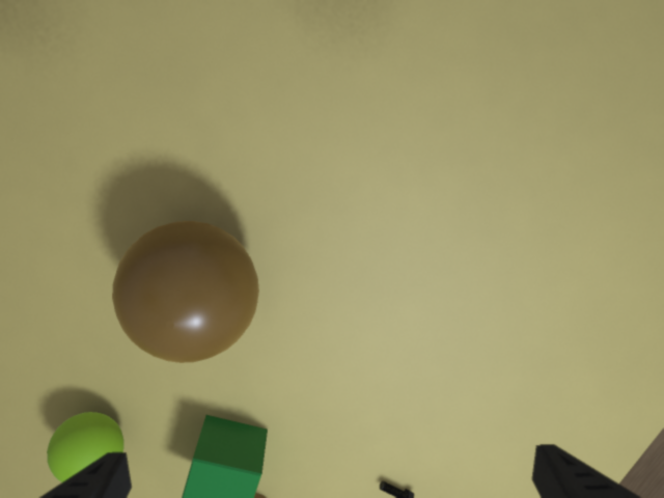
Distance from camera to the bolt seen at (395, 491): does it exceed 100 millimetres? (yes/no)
yes

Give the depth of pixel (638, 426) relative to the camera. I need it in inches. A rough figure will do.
13

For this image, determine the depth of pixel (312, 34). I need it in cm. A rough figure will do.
24

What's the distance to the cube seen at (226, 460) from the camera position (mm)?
286

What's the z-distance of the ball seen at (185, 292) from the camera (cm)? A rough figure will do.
22

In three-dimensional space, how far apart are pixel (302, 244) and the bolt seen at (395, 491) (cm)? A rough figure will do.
18

